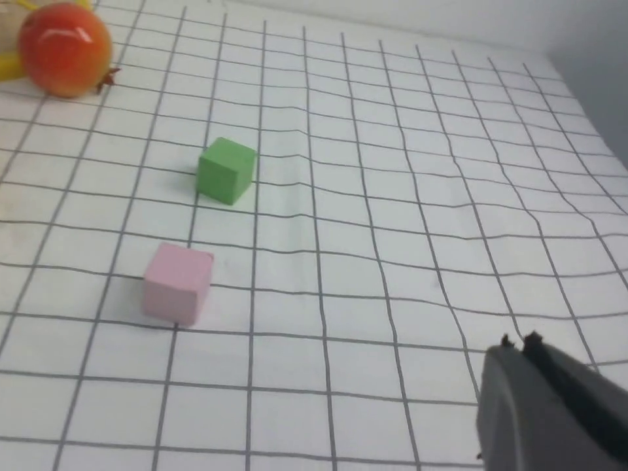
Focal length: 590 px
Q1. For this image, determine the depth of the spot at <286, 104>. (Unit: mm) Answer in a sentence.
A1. Relative to the camera, the spot at <286, 104> sits at a depth of 577 mm.

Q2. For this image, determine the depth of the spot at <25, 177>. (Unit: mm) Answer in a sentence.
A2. Relative to the camera, the spot at <25, 177> sits at a depth of 443 mm.

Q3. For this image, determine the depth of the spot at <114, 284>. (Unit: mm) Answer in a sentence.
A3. Relative to the camera, the spot at <114, 284> sits at a depth of 384 mm.

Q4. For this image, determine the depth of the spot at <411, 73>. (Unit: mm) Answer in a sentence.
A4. Relative to the camera, the spot at <411, 73> sits at a depth of 662 mm.

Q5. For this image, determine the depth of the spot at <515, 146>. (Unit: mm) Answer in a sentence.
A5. Relative to the camera, the spot at <515, 146> sits at a depth of 581 mm.

